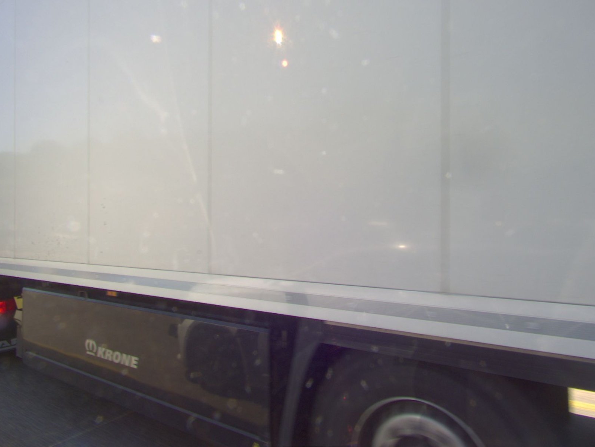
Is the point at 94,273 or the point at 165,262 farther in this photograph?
the point at 94,273

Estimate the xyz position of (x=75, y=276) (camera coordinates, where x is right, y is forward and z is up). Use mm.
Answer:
(-1597, 2601, -363)

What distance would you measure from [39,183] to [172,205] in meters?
1.59

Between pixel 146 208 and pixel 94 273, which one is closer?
pixel 146 208

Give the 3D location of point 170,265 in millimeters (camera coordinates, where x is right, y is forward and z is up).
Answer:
(-753, 2091, -231)

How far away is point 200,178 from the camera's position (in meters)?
2.01

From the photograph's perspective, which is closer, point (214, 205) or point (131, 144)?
point (214, 205)

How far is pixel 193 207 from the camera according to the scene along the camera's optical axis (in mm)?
2045

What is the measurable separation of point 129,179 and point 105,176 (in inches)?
9.5

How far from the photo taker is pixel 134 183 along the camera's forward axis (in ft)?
7.59

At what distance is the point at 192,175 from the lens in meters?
2.02

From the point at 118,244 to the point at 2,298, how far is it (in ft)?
8.37

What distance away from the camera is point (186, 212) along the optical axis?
2065 millimetres

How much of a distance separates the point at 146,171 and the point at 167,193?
0.24m

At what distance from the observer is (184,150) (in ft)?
6.83

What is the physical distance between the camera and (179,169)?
2094mm

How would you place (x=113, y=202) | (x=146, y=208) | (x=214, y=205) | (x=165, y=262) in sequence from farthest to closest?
1. (x=113, y=202)
2. (x=146, y=208)
3. (x=165, y=262)
4. (x=214, y=205)

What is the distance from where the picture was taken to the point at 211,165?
1.98 meters

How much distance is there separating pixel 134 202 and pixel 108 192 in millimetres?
277

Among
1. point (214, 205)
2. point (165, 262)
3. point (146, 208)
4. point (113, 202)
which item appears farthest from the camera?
point (113, 202)

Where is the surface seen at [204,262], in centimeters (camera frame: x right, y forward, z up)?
(-52, 196, -20)

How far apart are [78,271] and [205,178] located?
1.32m

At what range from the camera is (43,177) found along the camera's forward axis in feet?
9.63
